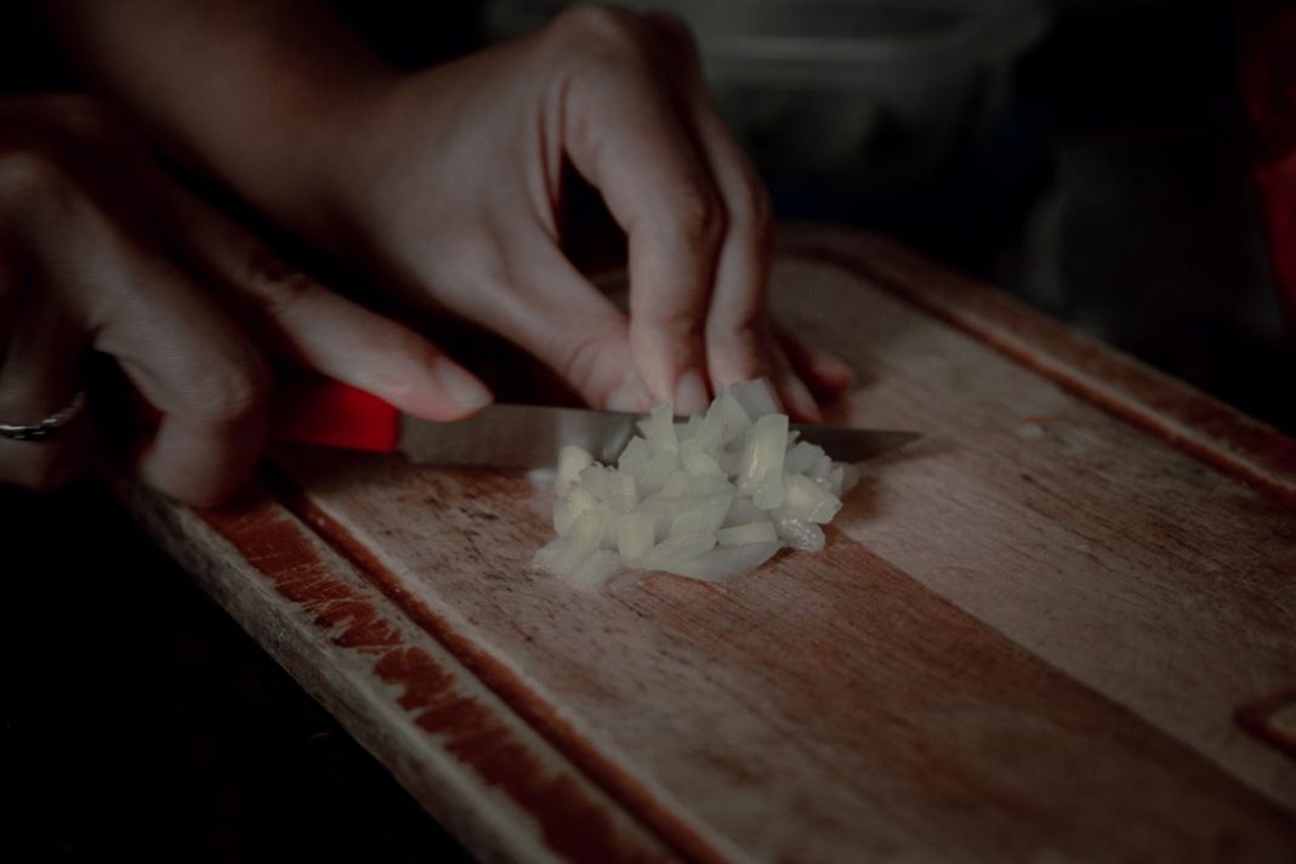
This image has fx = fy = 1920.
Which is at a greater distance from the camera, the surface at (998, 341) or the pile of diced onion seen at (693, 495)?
surface at (998, 341)
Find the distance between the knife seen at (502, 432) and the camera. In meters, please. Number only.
0.433
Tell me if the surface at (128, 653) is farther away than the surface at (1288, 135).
no
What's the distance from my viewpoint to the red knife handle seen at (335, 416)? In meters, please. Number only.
0.425
